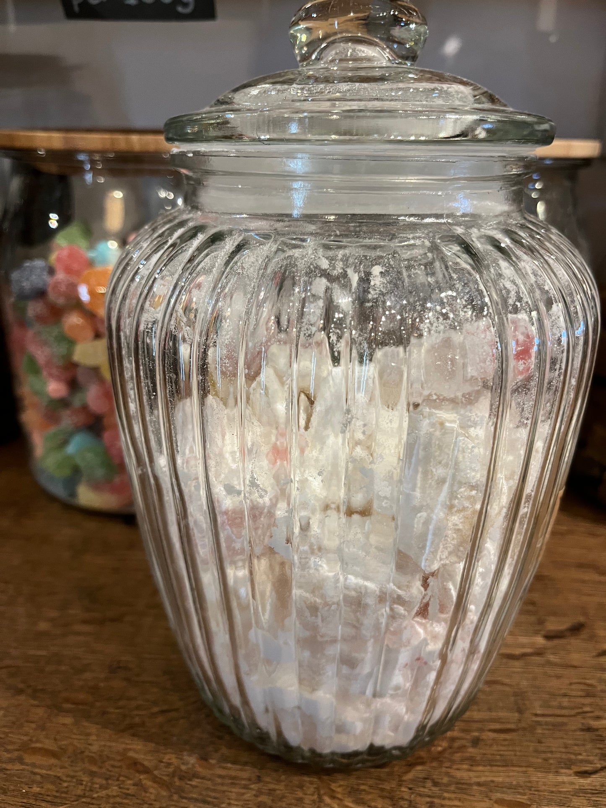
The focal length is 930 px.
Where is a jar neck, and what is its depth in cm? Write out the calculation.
Location: (352, 183)
Edges: (187, 178), (522, 186)
Span in pixels = √((522 − 187)² + (186 − 178)²) = 335 px
Real span ≈ 10.9 cm
Distance from the camera = focal length × real span ÷ span in pixels = 930 × 10.9 ÷ 335 = 30.3 cm
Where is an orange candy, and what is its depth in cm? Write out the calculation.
Location: (94, 288)
Edges: (92, 312), (96, 266)
Span in pixels = √((96 − 92)² + (312 − 266)²) = 46 px
Real span ≈ 2.3 cm
Distance from the camera = focal length × real span ÷ span in pixels = 930 × 2.3 ÷ 46 = 46.5 cm
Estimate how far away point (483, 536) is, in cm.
31.8
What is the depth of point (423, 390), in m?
0.291
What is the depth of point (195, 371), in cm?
30.3
